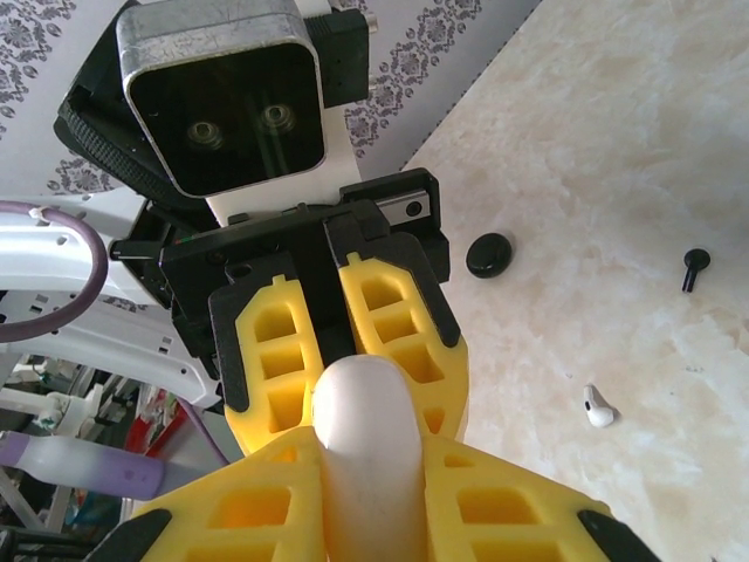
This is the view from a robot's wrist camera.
Is the white earbud at (599,408) out of reach for the gripper fingertips if they can only go 20cm in a straight line?
Options: Yes | No
Answer: Yes
Quick one: left or right to line the gripper up with the black stemmed earbud at (696,267)?
Options: right | left
Answer: right
Which vertical direction in the frame gets the white earbud at (599,408) over to the black stemmed earbud at (696,267)?
Options: down | up
Answer: up
